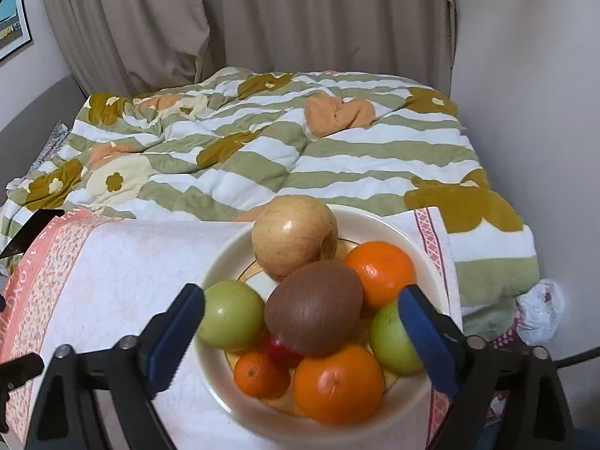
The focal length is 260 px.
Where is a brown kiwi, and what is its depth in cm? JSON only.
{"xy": [313, 308], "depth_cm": 13.9}
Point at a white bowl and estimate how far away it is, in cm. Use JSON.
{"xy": [358, 226], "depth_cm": 23.5}
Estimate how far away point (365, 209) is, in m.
0.445
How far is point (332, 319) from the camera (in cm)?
13.8
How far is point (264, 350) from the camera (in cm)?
16.4
